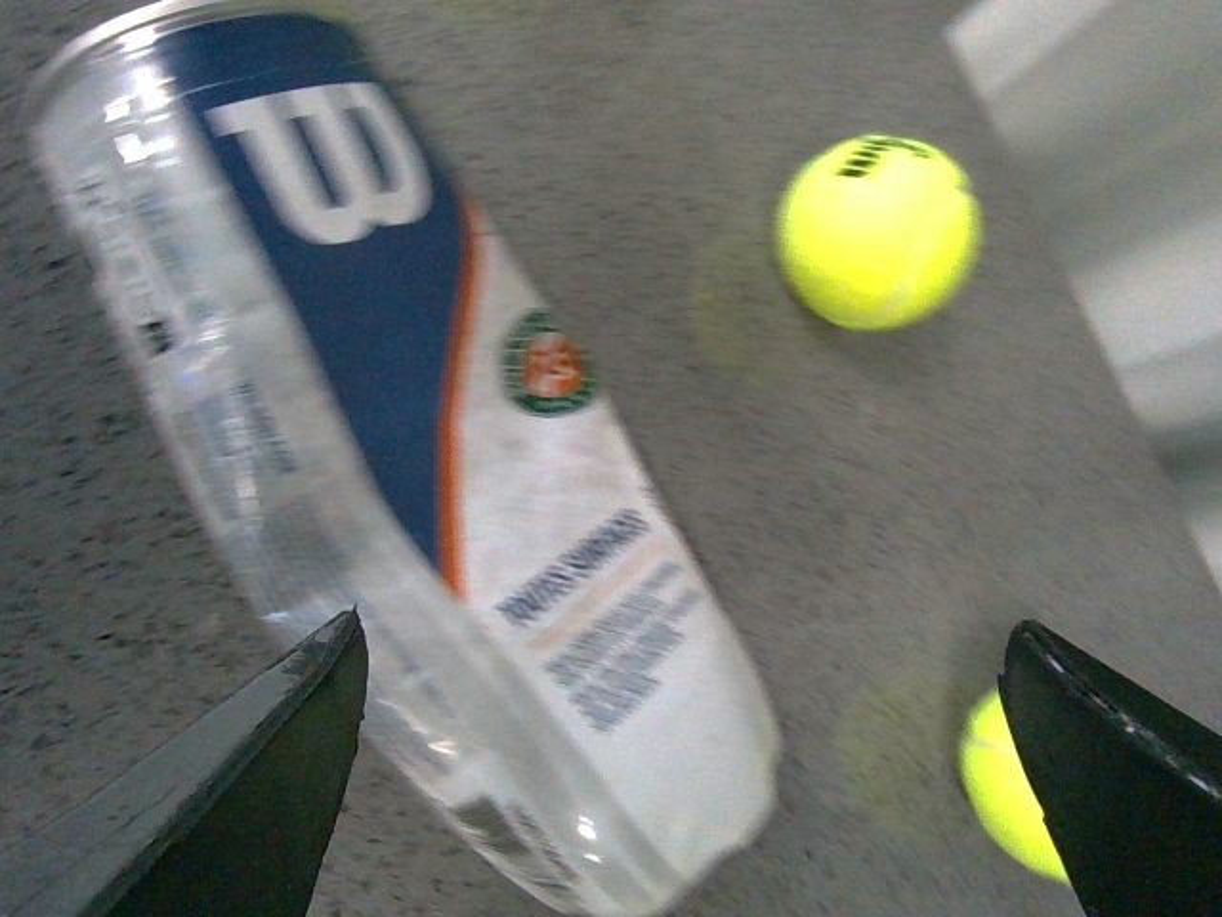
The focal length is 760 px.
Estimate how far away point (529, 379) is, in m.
0.193
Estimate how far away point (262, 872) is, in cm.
7.7
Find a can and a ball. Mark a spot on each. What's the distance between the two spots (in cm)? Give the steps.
Can: at (396, 444), depth: about 16.8 cm
Ball: at (881, 214), depth: about 25.9 cm
Difference across the image: about 16.2 cm
Depth difference = 25.9 - 16.8 = 9.1 cm
Total distance = sqrt(difference across the image^2 + depth difference^2) = sqrt(16.2^2 + 9.1^2) = 18.6 cm
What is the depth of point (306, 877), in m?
0.087
